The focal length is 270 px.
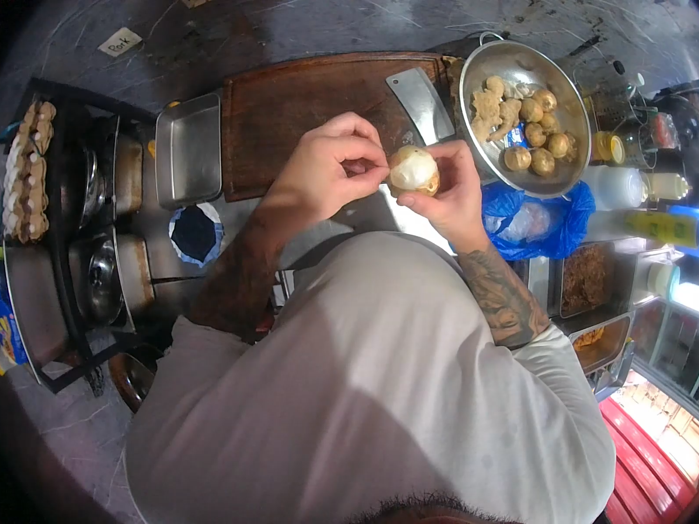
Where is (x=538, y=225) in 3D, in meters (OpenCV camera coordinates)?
(0.425, -0.080, 0.493)

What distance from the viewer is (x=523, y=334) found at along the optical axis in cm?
31.0

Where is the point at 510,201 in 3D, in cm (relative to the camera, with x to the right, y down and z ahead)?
(27.9, -10.5, 39.9)

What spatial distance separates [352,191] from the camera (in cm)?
25.2

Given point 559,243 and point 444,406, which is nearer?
point 444,406

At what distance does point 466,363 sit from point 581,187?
1.555ft

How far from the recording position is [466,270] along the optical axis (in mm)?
325

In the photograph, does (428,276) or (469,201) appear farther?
(428,276)

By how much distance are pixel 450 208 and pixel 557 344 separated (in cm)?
25.6

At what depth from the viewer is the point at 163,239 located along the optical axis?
59.4cm

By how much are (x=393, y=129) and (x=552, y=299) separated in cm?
62.5

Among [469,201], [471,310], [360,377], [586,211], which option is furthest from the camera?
[586,211]

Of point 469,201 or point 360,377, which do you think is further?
point 469,201

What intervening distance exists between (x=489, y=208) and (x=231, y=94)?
1.929ft

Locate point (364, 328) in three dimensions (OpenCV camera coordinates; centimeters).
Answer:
(1.3, 6.3, 24.8)

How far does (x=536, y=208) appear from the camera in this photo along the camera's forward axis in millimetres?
497

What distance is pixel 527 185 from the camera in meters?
0.483

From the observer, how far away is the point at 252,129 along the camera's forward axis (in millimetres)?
494

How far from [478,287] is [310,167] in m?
0.258

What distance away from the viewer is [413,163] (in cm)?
24.8

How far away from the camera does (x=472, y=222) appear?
27.7 centimetres

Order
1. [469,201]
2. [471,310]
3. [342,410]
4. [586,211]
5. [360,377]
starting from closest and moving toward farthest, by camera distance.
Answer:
[342,410]
[360,377]
[469,201]
[471,310]
[586,211]

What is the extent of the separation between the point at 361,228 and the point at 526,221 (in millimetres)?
372
